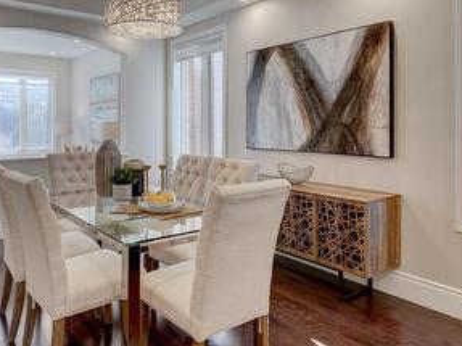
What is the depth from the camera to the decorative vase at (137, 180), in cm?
296.3
